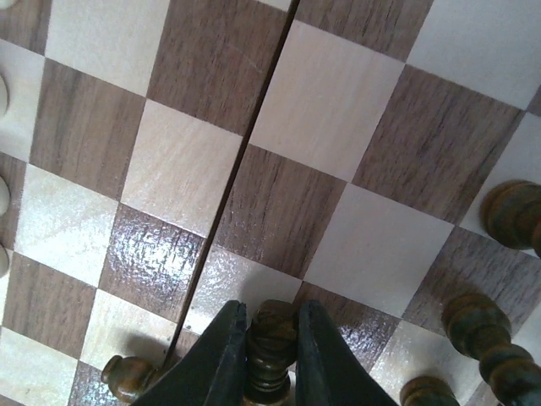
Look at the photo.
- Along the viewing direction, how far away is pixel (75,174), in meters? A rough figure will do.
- About 0.09 m
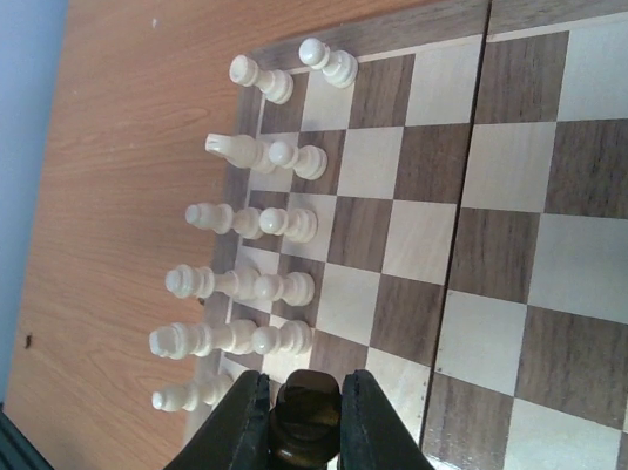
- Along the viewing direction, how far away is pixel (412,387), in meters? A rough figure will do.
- About 0.17 m
